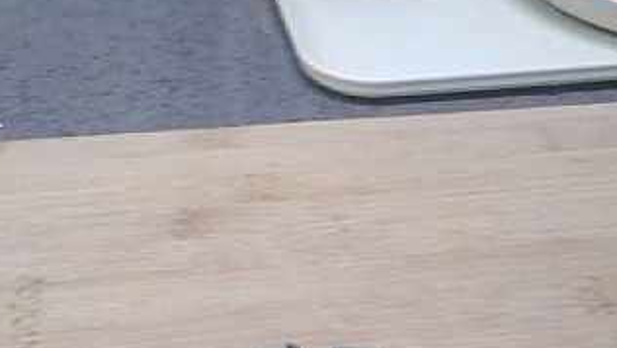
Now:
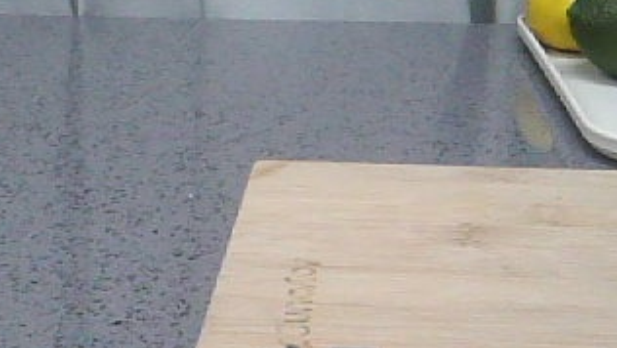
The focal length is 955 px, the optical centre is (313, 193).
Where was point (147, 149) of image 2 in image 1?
out of view
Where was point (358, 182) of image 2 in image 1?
[81, 164]
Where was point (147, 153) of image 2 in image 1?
out of view
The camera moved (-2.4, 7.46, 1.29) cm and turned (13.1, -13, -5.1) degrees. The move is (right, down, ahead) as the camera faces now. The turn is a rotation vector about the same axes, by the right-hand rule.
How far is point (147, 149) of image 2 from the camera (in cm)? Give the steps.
Same point in image 1: out of view, so can't triangulate
Depth ~ 43.8 cm
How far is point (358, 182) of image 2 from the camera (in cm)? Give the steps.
Same point in image 1: (81, 164)
Lens distortion: small
With the camera's turn undone = (81, 164) rotated by (-13.1, 13, 5.1) degrees = (294, 372)
Shift in y = 372 - 182 = 190 px
Pixels from centre = 372 - 193 = 179 px
Depth = (focal length * move down - pixels from centre * move ahead) / shift = (955 * 7.46 - 179 * 1.29) / 190 = (7124.3 - 230.91) / 190 = 6893.39 / 190 = 36.3 cm
